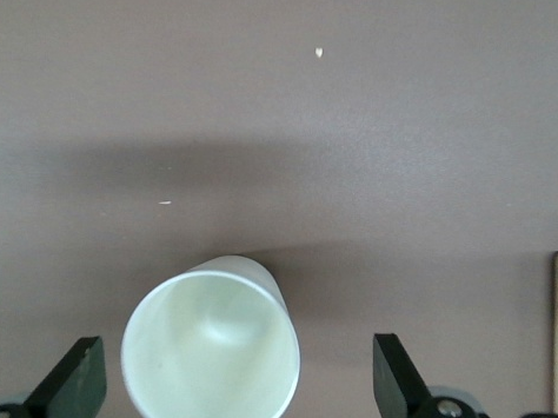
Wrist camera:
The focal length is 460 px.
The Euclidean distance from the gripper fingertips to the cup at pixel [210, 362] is ninety millimetres.
